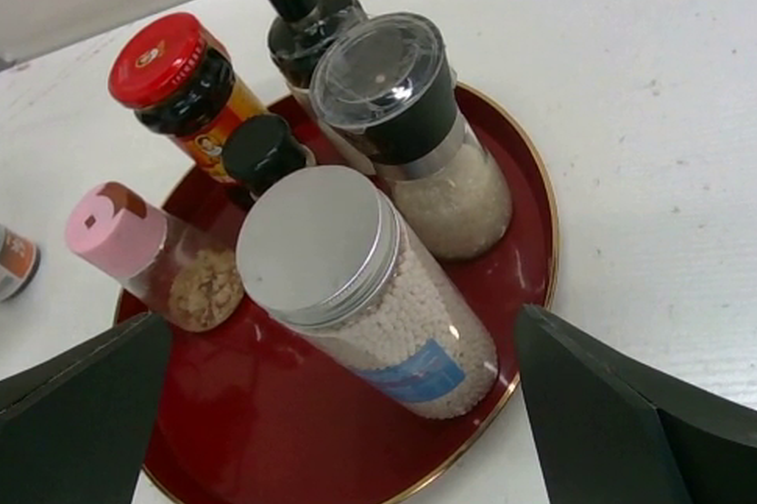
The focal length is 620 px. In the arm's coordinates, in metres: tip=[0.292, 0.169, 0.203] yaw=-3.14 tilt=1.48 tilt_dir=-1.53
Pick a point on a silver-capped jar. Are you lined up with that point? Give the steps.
Silver-capped jar: at (331, 261)
Where the gripper would land, going straight down: (527, 482)
Error right in the image ≈ -0.019 m
Error up in the image ≈ 0.041 m
Image right, in the arm's axes = (cos(yaw), sin(yaw)) = (cos(-3.14), sin(-3.14)) = (-1.000, -0.002)
Image up, in the arm's axes = (-sin(yaw), cos(yaw)) = (0.002, -1.000)
Move = error right * image right + error up * image up = -0.019 * (-1.000, -0.002) + 0.041 * (0.002, -1.000) = (0.019, -0.041) m
Goal = tip + move = (0.292, 0.169) + (0.019, -0.041) = (0.311, 0.128) m
Length of the move = sqrt(0.019^2 + (-0.041)^2) = 0.045 m
Lined up (within 0.02 m)? 0.045 >= 0.02, so no
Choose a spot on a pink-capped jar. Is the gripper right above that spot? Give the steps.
Pink-capped jar: at (172, 266)
Where the gripper would land, going straight down: (527, 482)
Error right in the image ≈ -0.176 m
Error up in the image ≈ 0.130 m
Image right, in the arm's axes = (cos(yaw), sin(yaw)) = (cos(-3.14), sin(-3.14)) = (-1.000, -0.002)
Image up, in the arm's axes = (-sin(yaw), cos(yaw)) = (0.002, -1.000)
Move = error right * image right + error up * image up = -0.176 * (-1.000, -0.002) + 0.130 * (0.002, -1.000) = (0.176, -0.130) m
Goal = tip + move = (0.292, 0.169) + (0.176, -0.130) = (0.468, 0.039) m
Length of the move = sqrt(0.176^2 + (-0.130)^2) = 0.219 m
Lined up (within 0.02 m)? 0.219 >= 0.02, so no
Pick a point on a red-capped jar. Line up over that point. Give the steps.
Red-capped jar: at (172, 74)
Where the gripper would land, going straight down: (527, 482)
Error right in the image ≈ -0.125 m
Error up in the image ≈ 0.197 m
Image right, in the arm's axes = (cos(yaw), sin(yaw)) = (cos(-3.14), sin(-3.14)) = (-1.000, -0.002)
Image up, in the arm's axes = (-sin(yaw), cos(yaw)) = (0.002, -1.000)
Move = error right * image right + error up * image up = -0.125 * (-1.000, -0.002) + 0.197 * (0.002, -1.000) = (0.125, -0.197) m
Goal = tip + move = (0.292, 0.169) + (0.125, -0.197) = (0.417, -0.028) m
Length of the move = sqrt(0.125^2 + (-0.197)^2) = 0.233 m
Lined up to begin with (within 0.02 m)? 0.233 >= 0.02, so no
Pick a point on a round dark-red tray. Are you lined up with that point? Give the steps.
Round dark-red tray: at (272, 442)
Where the gripper would land, going straight down: (527, 482)
Error right in the image ≈ -0.139 m
Error up in the image ≈ 0.036 m
Image right, in the arm's axes = (cos(yaw), sin(yaw)) = (cos(-3.14), sin(-3.14)) = (-1.000, -0.002)
Image up, in the arm's axes = (-sin(yaw), cos(yaw)) = (0.002, -1.000)
Move = error right * image right + error up * image up = -0.139 * (-1.000, -0.002) + 0.036 * (0.002, -1.000) = (0.139, -0.036) m
Goal = tip + move = (0.292, 0.169) + (0.139, -0.036) = (0.431, 0.133) m
Length of the move = sqrt(0.139^2 + (-0.036)^2) = 0.144 m
Lined up (within 0.02 m)? 0.144 >= 0.02, so no
